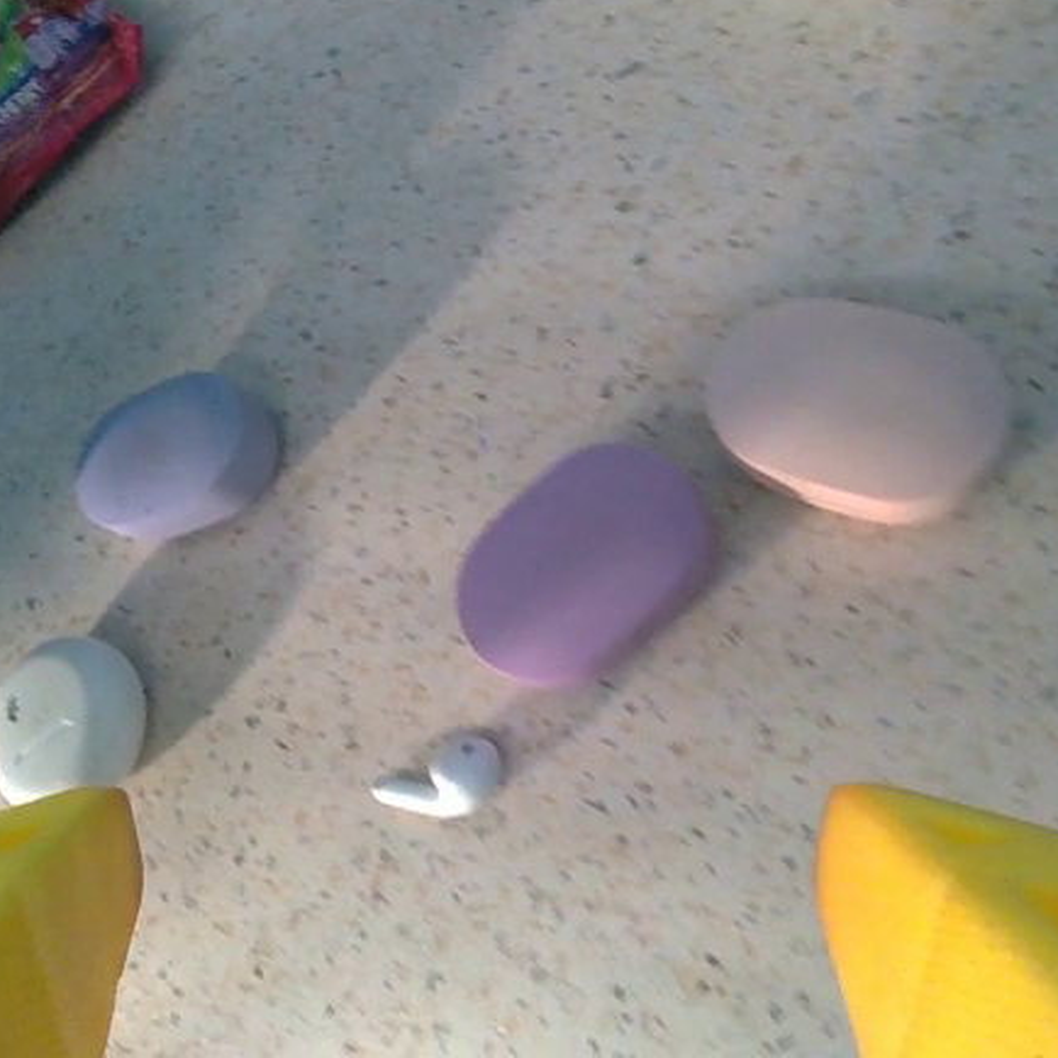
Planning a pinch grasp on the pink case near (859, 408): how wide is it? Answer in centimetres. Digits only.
6

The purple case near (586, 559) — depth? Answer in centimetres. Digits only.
20

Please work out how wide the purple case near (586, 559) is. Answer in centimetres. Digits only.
4

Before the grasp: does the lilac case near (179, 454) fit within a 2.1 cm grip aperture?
no

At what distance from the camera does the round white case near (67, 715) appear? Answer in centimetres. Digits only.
26

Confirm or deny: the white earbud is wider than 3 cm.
no

